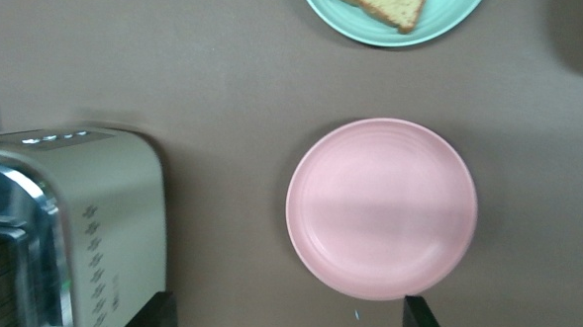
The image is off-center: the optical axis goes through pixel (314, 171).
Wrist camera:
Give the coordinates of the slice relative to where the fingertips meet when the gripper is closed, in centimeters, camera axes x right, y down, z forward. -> 8.8, -22.0, 20.0
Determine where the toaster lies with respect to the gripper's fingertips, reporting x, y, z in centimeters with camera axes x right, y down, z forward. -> -16.1, -2.0, 11.6
